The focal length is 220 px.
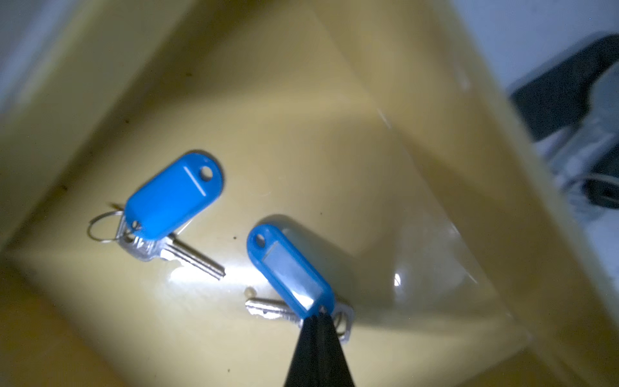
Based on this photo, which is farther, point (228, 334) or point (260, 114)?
point (228, 334)

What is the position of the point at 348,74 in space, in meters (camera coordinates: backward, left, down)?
(-0.090, -0.015, -0.048)

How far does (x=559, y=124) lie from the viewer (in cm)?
8.5

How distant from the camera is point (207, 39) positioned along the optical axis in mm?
91

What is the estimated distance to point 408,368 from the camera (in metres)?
0.111

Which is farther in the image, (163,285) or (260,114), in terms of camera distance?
(163,285)

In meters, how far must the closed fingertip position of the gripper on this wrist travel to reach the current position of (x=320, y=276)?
0.019

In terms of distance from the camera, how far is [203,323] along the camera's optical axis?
0.390 ft

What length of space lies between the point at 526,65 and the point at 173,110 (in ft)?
0.483

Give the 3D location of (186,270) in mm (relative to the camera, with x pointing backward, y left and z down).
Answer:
(-113, 66, 34)

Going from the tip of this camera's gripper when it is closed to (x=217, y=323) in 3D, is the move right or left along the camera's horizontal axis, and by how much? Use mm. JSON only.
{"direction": "left", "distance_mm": 52}

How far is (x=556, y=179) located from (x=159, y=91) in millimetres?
173

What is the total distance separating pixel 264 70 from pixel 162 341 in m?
0.145

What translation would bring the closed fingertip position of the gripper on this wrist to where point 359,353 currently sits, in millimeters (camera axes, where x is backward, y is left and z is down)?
(-18, -24, 24)

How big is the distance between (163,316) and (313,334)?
0.306 ft

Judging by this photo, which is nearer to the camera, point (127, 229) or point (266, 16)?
point (266, 16)

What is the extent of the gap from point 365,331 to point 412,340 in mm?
23

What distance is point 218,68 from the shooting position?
9.3 centimetres

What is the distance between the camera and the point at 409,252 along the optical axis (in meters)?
0.101

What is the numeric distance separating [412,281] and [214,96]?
0.120 metres

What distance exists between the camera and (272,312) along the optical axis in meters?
0.112

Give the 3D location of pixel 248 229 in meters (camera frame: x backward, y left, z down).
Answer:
(-0.106, 0.031, 0.013)

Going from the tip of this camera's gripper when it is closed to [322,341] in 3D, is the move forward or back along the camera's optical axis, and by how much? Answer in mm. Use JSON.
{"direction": "back", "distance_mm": 19}

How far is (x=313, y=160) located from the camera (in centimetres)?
9.7

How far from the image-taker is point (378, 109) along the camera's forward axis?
91 millimetres
